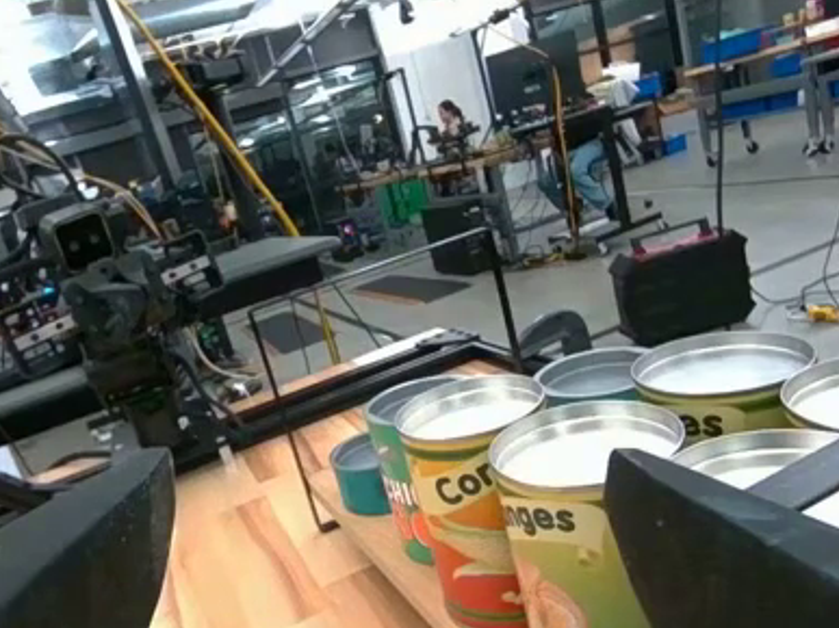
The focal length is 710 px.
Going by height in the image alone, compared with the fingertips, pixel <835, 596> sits lower.
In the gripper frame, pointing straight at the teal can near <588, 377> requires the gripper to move down.
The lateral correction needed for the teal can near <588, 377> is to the right.
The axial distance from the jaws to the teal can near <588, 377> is 9.2 in.
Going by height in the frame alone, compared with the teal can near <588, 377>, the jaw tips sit lower.
